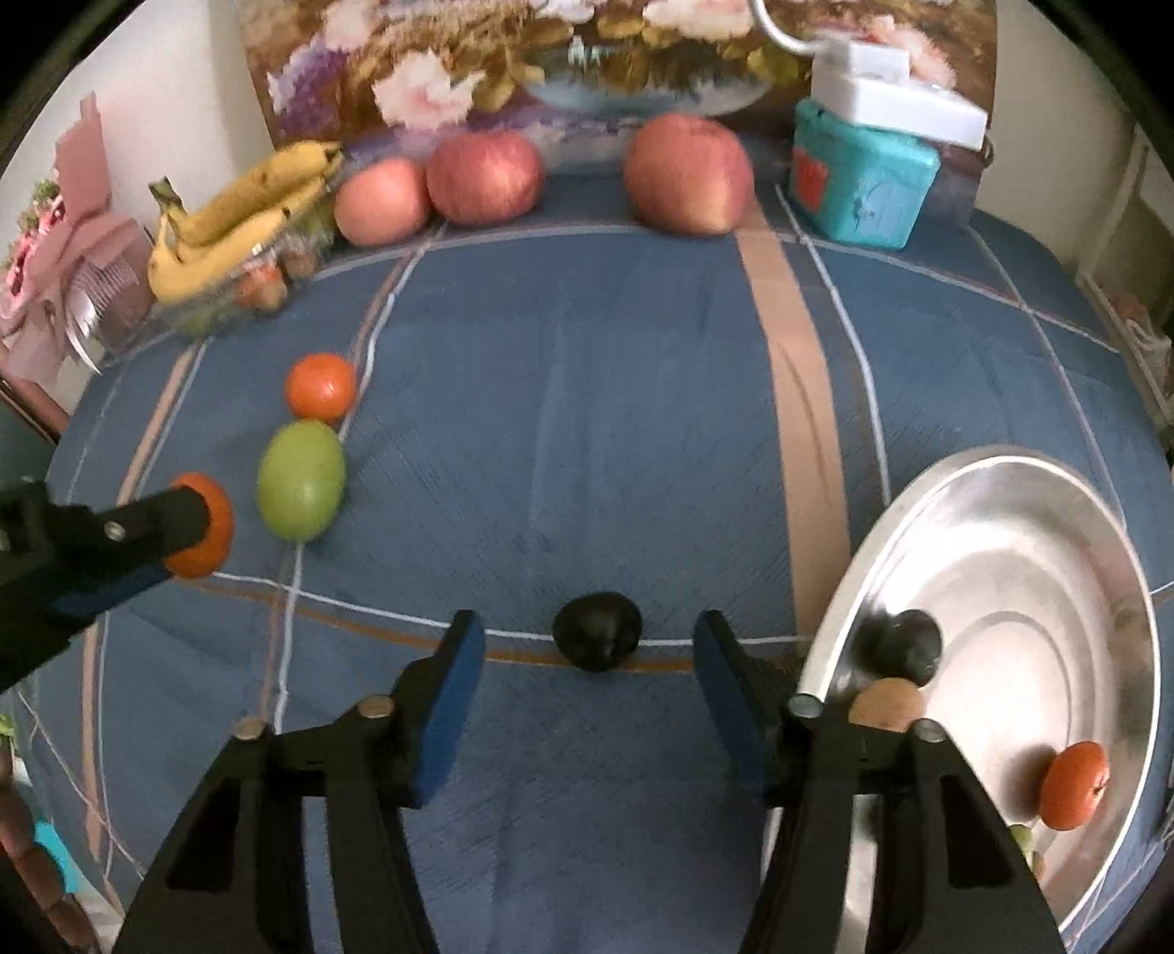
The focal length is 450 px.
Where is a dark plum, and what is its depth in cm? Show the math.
Position in the image: (596, 630)
Edges: (556, 646), (642, 617)
Apparent size = sqrt((642 - 556)**2 + (646 - 617)**2) = 91 px
True size ~ 2.7 cm
Depth = focal length * true size / apparent size = 450 * 2.7 / 91 = 13.4 cm
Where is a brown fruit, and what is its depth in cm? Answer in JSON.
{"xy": [888, 703], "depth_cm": 10.3}
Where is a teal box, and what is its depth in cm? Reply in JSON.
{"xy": [862, 184], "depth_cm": 17.4}
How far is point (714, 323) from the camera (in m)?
0.186
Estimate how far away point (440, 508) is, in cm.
16.7
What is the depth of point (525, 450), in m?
0.172
